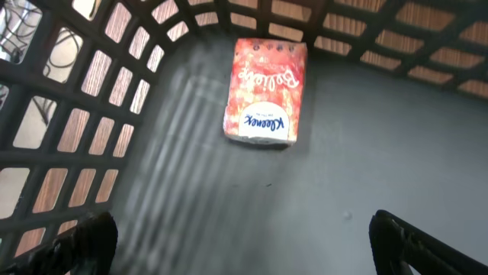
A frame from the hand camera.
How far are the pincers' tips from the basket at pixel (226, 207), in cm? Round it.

10

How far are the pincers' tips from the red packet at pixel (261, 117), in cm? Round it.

10

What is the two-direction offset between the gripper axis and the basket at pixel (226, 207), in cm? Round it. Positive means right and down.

(-1, 6)

